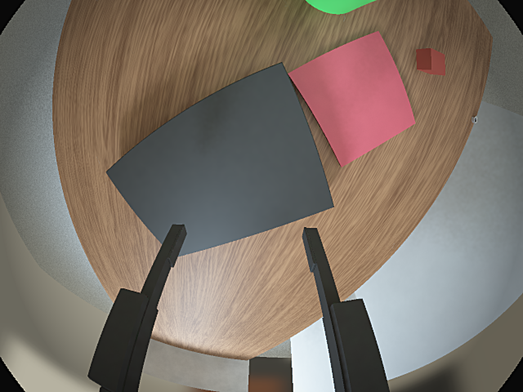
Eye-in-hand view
**Question:** What is the forward (approach-axis) distance from the jaw tips to the box at column 227, row 166?
**Answer:** 1.2 inches

**Question:** Distance, please: fingertips to the tile at column 355, row 96.
**Answer:** 5.8 inches

**Question:** need the TCP aimed at the cube at column 427, row 64, camera frame up or down?
**Answer:** Up

**Question:** What vertical jog, in the gripper's frame, puts the fingertips in line with the box at column 227, row 166?
**Answer:** Up 1.6 inches

**Question:** What distance along the pointing axis separates the jaws from the cube at column 427, row 64?
**Answer:** 1.5 inches

**Question:** How far does the camera sit from point column 433, row 129?
**Answer:** 5.8 inches

**Question:** Which way and how far, horizontally and vertically, to line the fingers up with point column 190, row 206?
**Answer:** Left 2.0 inches and up 0.0 inches

